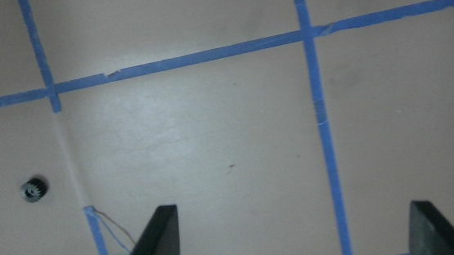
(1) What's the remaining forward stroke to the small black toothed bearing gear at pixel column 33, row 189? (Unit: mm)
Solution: Roughly 206 mm.
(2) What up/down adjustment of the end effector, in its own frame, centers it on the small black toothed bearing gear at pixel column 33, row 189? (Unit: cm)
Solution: Down: 7.9 cm.
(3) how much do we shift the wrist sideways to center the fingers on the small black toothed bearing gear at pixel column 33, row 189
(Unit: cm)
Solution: Left: 23.9 cm.
